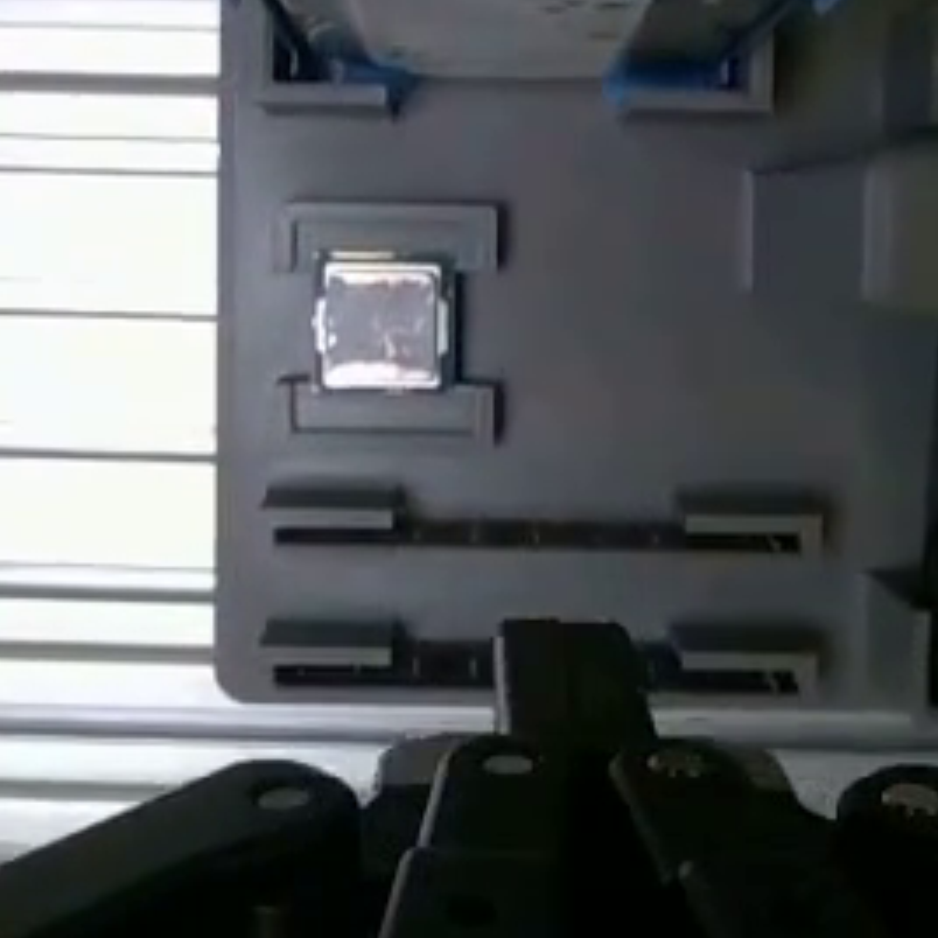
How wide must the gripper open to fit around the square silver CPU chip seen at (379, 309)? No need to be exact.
about 35 millimetres
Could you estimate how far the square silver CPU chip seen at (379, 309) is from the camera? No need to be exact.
about 358 millimetres
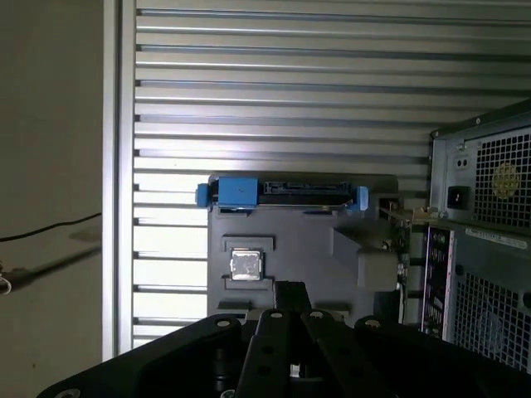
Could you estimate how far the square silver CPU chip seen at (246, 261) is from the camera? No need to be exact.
about 361 millimetres
